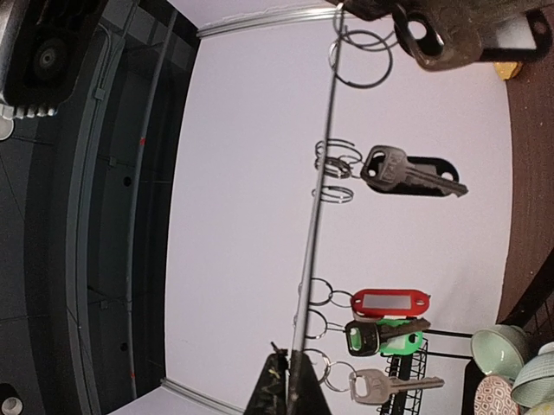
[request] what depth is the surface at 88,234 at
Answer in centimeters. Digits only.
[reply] 222.5
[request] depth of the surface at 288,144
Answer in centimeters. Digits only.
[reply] 73.8
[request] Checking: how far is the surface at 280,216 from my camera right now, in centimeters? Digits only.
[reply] 73.8
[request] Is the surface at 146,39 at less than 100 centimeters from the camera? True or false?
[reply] false
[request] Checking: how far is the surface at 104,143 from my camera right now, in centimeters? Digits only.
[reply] 230.9
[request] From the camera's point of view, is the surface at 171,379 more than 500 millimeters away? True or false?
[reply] true
